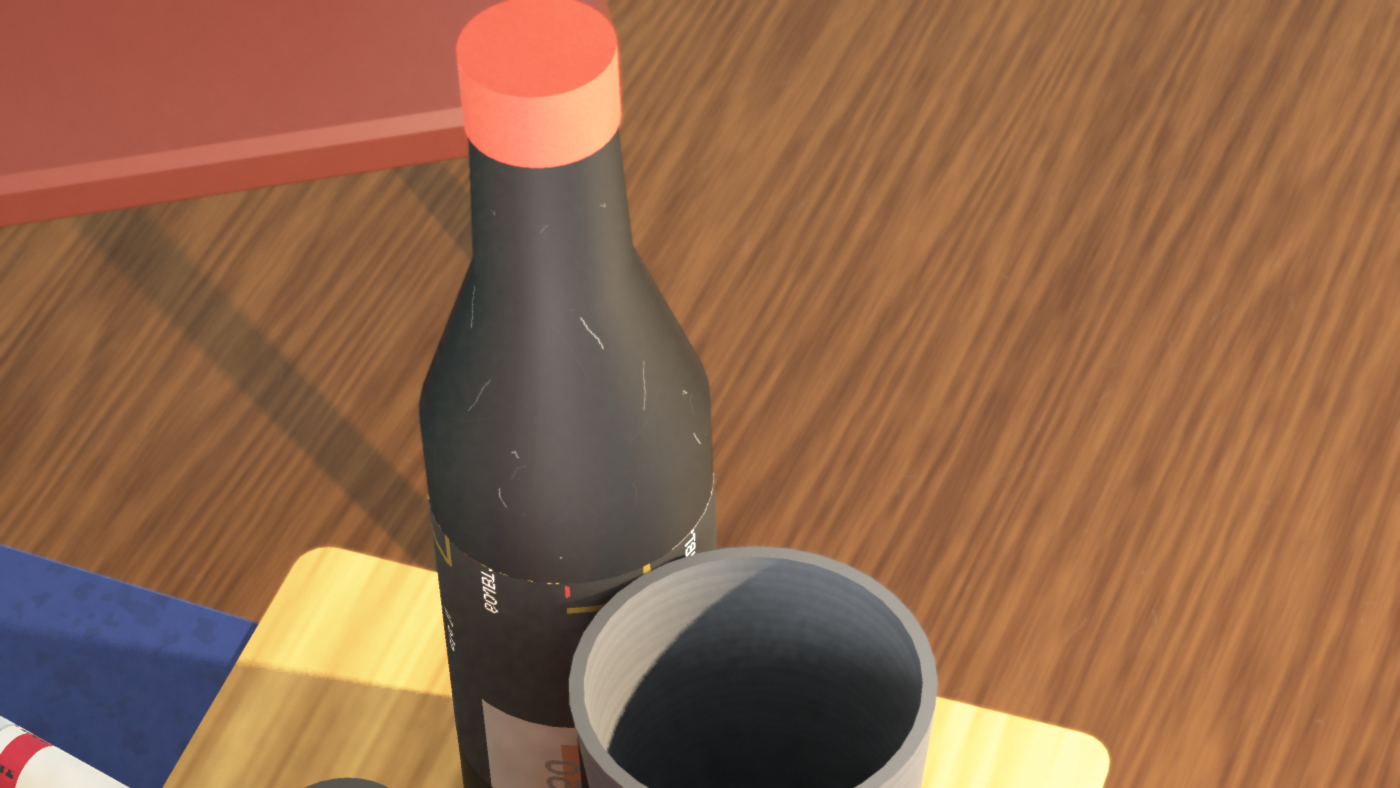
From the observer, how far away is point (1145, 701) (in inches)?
76.47

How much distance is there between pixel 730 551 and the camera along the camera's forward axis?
2.385ft

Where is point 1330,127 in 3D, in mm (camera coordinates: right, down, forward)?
(408, -172, 2282)

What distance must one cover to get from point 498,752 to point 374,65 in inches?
35.35

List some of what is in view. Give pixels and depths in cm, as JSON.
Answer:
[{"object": "bottle", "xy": [551, 395], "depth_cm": 69.3}]

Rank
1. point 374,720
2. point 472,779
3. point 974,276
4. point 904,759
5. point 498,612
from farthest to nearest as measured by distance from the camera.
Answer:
1. point 974,276
2. point 374,720
3. point 472,779
4. point 498,612
5. point 904,759

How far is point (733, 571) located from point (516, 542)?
0.153 ft

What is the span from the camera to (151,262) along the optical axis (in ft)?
7.294

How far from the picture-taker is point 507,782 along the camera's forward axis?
773 mm

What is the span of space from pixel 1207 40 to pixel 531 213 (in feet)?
5.682

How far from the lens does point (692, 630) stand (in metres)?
0.735

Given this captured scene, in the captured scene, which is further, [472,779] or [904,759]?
[472,779]

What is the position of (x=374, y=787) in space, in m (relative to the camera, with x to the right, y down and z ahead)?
(-0.064, 0.078, 0.697)

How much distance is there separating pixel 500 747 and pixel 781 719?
6.2 cm

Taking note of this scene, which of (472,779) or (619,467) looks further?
(472,779)

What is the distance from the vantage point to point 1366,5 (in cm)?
237.1

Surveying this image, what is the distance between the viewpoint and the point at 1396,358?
2.129 m

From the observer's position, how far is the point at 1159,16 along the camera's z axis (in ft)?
7.772
